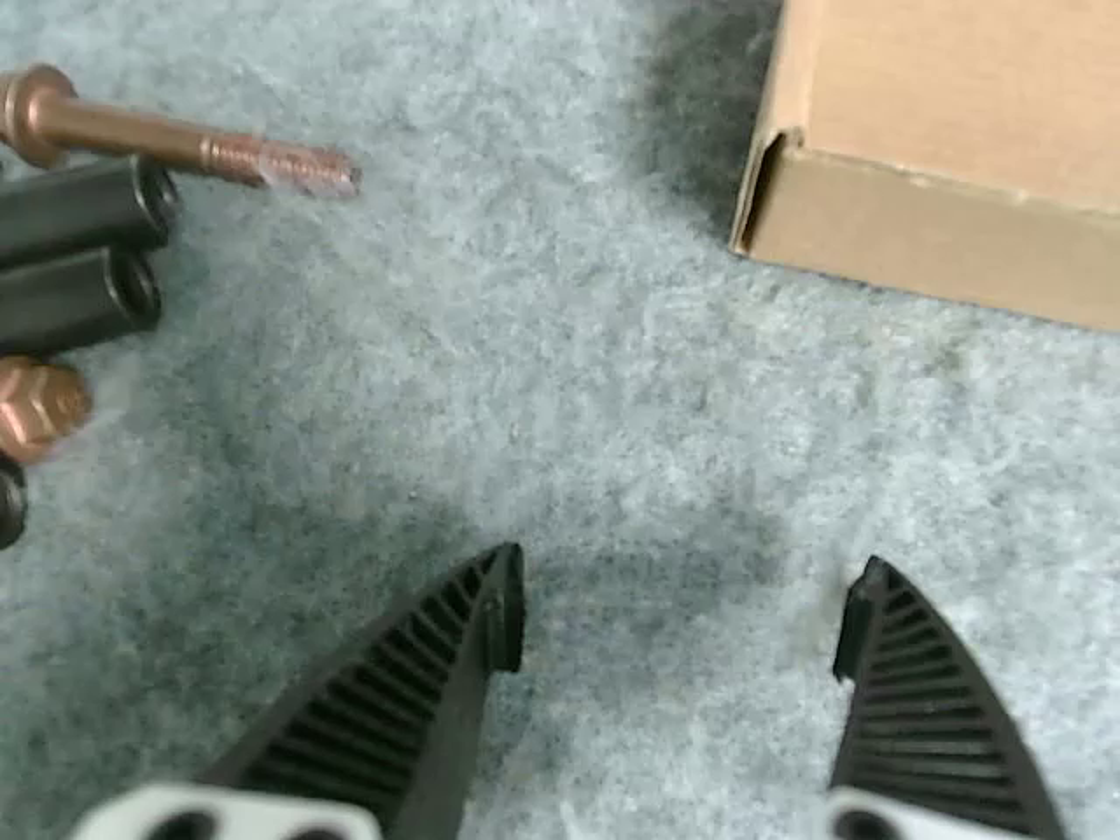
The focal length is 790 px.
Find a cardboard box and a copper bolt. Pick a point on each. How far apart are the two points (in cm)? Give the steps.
Cardboard box: pixel (935, 147), depth ~ 15.2 cm
Copper bolt: pixel (44, 398), depth ~ 13.8 cm
Gap in the image plane ~ 16.9 cm
Depth gap = 15.2 - 13.8 = 1.4 cm
Total distance = sqrt(gap in the image plane**2 + depth gap**2) = sqrt(16.9**2 + 1.4**2) = 17.0 cm
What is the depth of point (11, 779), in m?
0.134
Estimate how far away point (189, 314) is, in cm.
15.2
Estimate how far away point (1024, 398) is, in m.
0.141
